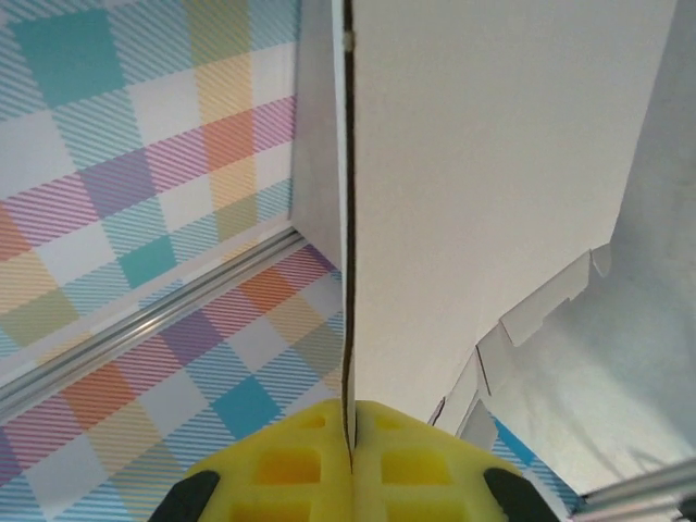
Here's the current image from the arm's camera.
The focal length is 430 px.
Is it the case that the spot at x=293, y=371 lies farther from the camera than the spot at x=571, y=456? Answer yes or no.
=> Yes.
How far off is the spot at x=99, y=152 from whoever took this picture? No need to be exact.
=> It's about 54 cm away.
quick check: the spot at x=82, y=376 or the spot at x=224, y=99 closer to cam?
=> Pretty sure it's the spot at x=224, y=99.
